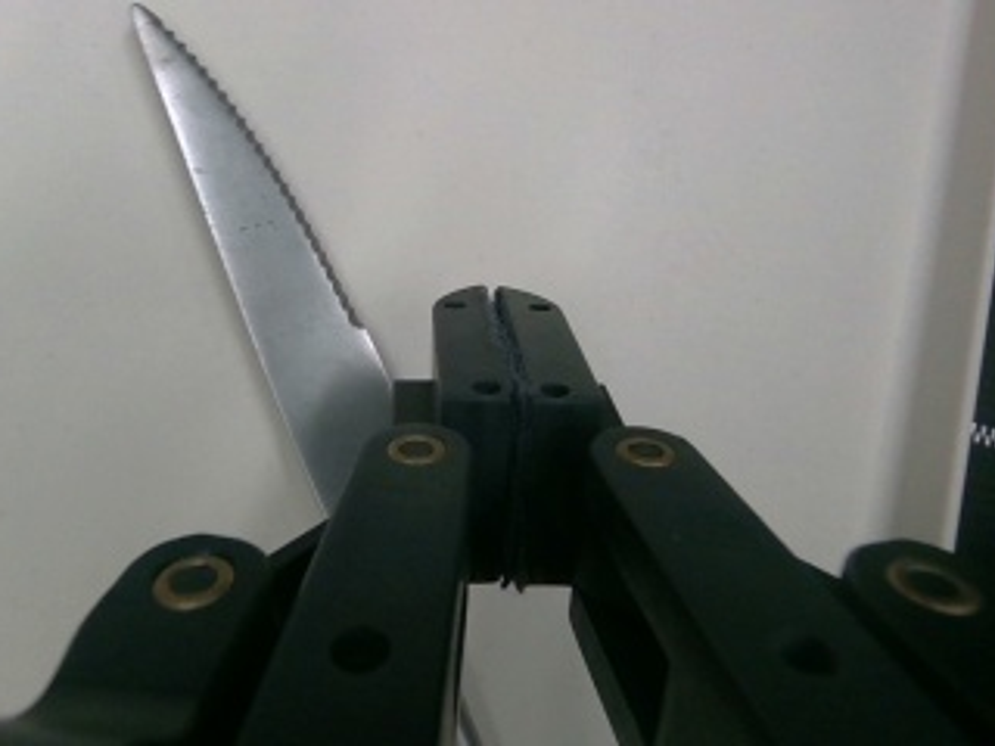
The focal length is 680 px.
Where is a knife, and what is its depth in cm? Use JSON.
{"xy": [315, 346], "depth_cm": 12.7}
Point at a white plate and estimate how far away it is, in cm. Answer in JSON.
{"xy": [707, 166], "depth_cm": 14.9}
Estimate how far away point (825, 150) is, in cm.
15.5
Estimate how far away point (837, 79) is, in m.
0.159
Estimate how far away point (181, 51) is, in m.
0.133
